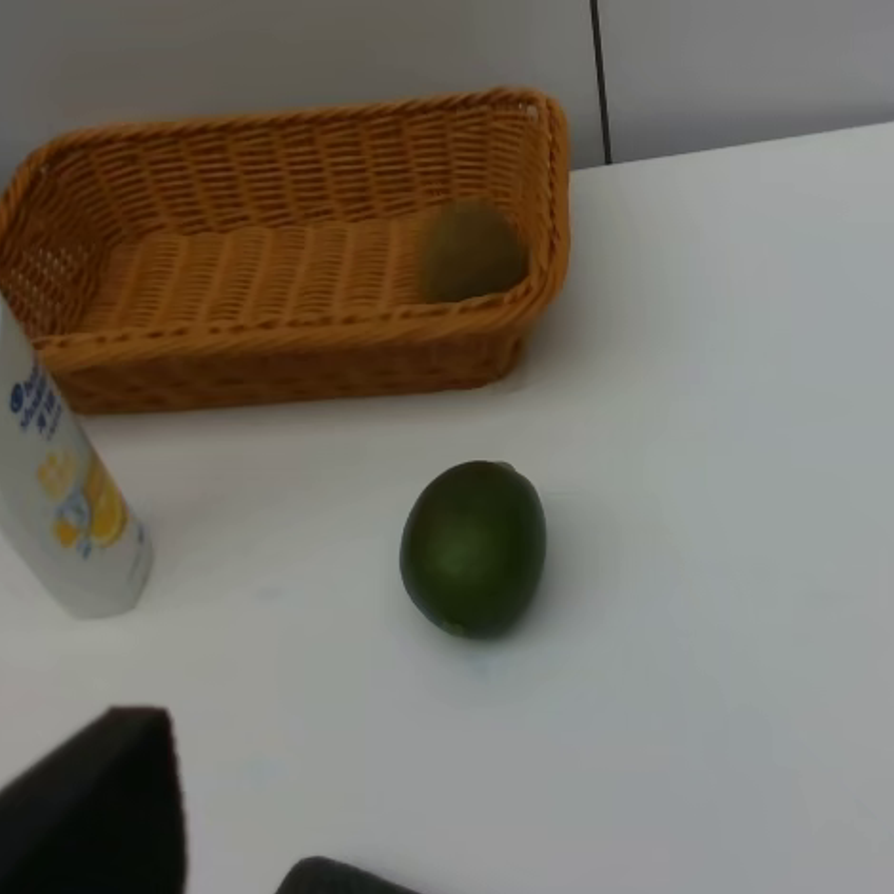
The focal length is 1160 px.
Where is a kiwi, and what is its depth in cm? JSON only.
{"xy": [474, 255], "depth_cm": 52.9}
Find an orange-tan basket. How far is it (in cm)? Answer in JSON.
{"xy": [191, 265], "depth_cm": 63.8}
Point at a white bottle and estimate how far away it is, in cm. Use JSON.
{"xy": [18, 446], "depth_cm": 40.4}
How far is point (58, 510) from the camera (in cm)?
43.3
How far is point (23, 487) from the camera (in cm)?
41.4
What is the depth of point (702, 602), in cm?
46.0
